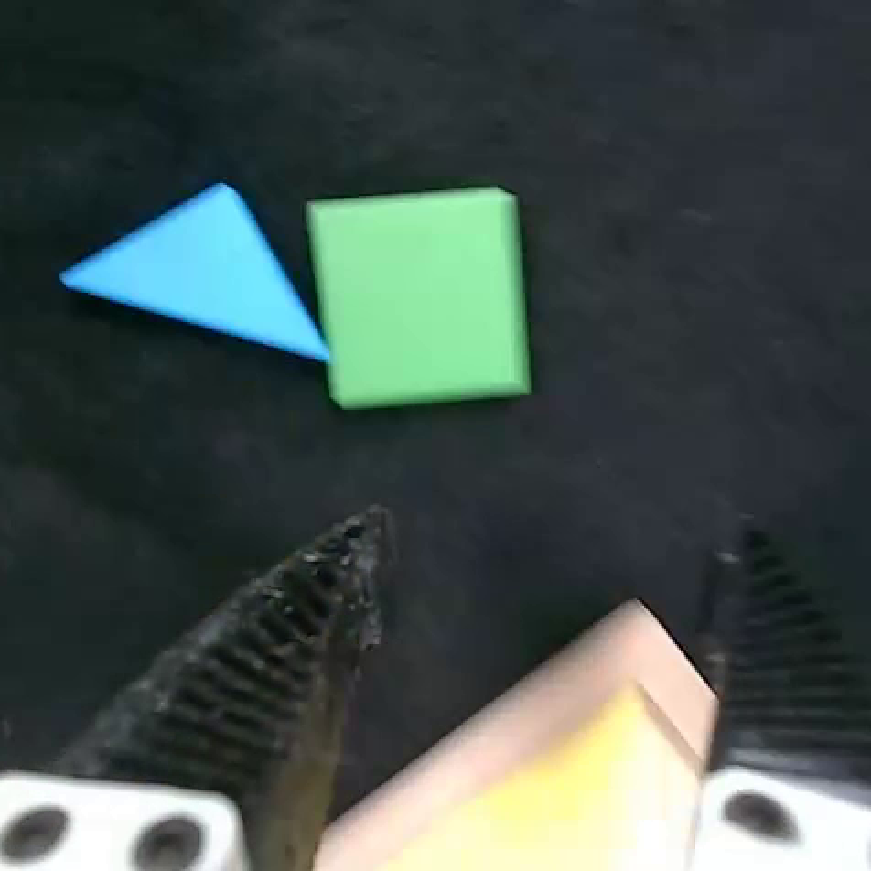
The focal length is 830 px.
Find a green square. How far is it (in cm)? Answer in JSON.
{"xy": [419, 293], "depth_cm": 15.6}
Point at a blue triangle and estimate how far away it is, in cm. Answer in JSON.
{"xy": [196, 271], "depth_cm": 15.2}
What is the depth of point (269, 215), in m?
0.152
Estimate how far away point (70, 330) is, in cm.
15.3
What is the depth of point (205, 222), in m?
0.151
